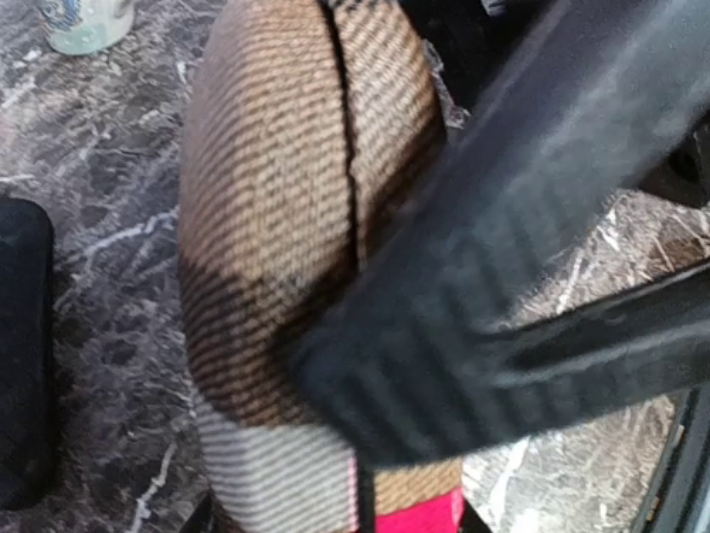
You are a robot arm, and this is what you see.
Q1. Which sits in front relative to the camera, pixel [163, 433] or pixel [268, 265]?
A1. Should be pixel [268, 265].

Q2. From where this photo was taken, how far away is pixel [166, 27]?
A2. Approximately 330mm.

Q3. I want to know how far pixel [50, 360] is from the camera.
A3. It's roughly 196mm from the lens.

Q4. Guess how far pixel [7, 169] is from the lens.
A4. About 251mm from the camera.

